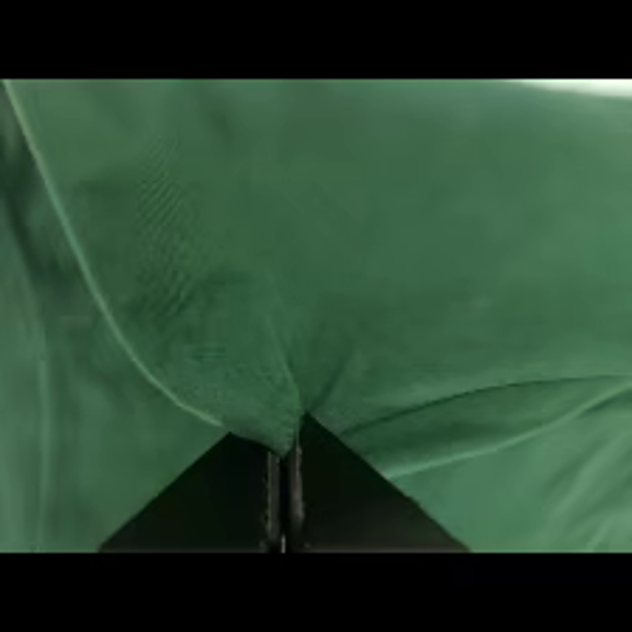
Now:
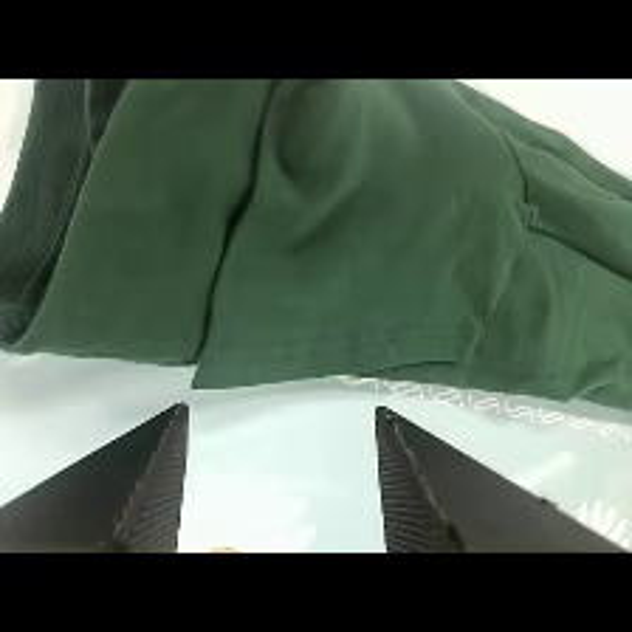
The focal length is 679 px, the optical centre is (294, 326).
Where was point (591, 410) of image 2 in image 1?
out of view
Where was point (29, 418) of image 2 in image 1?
out of view
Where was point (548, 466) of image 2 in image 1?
out of view
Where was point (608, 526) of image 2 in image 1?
out of view
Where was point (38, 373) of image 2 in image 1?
out of view
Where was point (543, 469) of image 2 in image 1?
out of view
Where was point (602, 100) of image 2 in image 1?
out of view
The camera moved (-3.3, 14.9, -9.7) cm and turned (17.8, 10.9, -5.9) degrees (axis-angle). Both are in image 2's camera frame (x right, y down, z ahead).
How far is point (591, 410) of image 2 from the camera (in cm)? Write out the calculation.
Same point in image 1: out of view, so can't triangulate
Estimated depth ≈ 47.7 cm
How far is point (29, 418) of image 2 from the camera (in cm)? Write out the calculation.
Same point in image 1: out of view, so can't triangulate
Estimated depth ≈ 27.0 cm
